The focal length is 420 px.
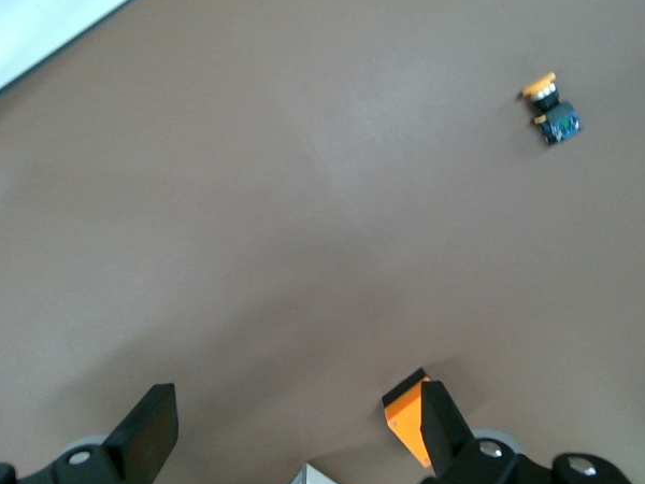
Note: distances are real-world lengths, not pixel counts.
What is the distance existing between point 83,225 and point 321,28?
401 mm

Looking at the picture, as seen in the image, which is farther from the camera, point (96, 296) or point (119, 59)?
point (96, 296)

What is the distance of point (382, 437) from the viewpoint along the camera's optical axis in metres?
0.577

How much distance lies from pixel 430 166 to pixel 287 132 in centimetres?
18.7

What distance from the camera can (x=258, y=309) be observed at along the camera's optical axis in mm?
558

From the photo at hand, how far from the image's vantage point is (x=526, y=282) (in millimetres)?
544

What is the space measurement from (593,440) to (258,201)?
1.853 ft

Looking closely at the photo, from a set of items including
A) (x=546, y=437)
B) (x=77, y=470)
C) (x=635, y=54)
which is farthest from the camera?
(x=546, y=437)

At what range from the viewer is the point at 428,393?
141 mm

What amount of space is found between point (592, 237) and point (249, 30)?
51.1cm

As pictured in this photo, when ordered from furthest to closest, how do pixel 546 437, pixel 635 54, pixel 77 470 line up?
pixel 546 437, pixel 635 54, pixel 77 470

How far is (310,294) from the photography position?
55.4 centimetres

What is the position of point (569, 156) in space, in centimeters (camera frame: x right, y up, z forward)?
(31.4, 10.9, 52.1)

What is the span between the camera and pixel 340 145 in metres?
0.528

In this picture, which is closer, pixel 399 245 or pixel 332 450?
pixel 399 245

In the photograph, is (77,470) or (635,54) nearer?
(77,470)

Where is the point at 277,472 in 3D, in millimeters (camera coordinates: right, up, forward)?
(-63, -326, 588)

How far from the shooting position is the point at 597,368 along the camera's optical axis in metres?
0.557

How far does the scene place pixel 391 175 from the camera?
53.1 centimetres

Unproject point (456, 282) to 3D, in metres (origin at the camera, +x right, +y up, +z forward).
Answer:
(0.176, -0.053, 0.546)

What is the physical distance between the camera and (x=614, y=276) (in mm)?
540

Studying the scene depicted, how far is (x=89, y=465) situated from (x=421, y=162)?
48.9cm

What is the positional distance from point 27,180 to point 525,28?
66.5 centimetres
